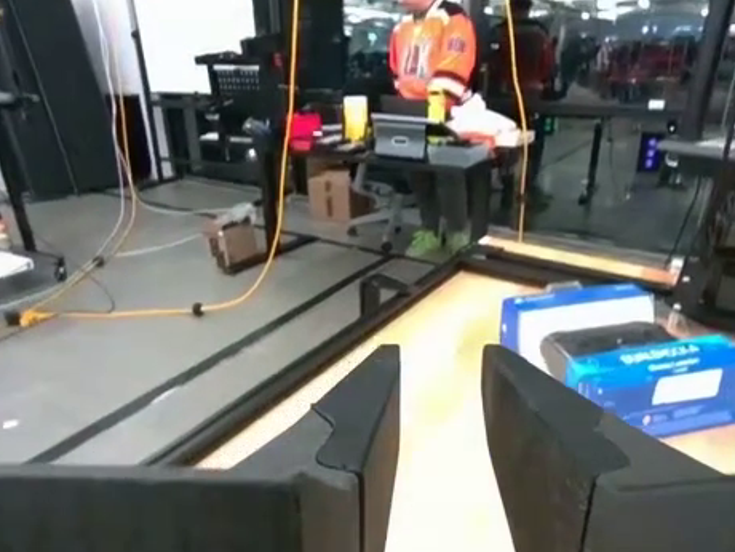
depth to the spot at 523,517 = 79 mm
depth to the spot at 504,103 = 3004 mm
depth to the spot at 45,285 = 3058 mm
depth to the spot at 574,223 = 3529 mm
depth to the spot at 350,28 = 3619 mm
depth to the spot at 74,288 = 3011 mm
